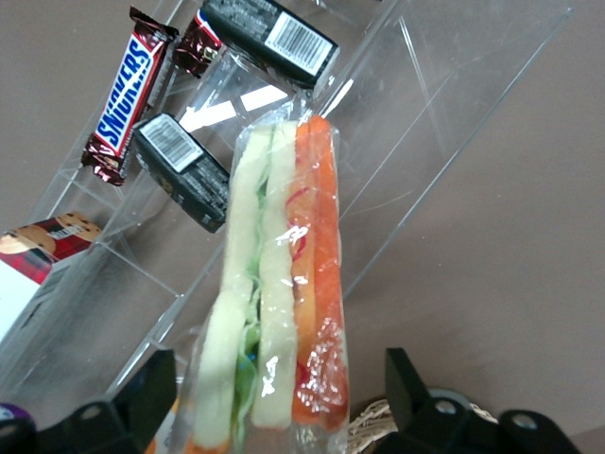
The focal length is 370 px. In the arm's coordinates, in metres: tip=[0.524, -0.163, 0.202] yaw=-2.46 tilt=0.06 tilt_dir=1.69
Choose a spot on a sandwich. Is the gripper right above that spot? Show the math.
Sandwich: pixel (279, 284)
Where the gripper would land: (283, 352)
Error right in the picture: about 0.001 m
Error up in the picture: about 0.034 m
Picture right, in the arm's axes = (cos(yaw), sin(yaw)) = (cos(-2.46), sin(-2.46)) = (-0.777, -0.630)
Picture up, in the arm's axes = (-sin(yaw), cos(yaw)) = (0.630, -0.777)
Move = error right * picture right + error up * picture up = 0.001 * (-0.777, -0.630) + 0.034 * (0.630, -0.777) = (0.021, -0.027) m
New position = tip + move = (0.524, -0.163) + (0.021, -0.027) = (0.545, -0.190) m
Distance to move = sqrt(0.021^2 + (-0.027)^2) = 0.034 m
Lined up (within 0.02 m)? 0.034 >= 0.02, so no
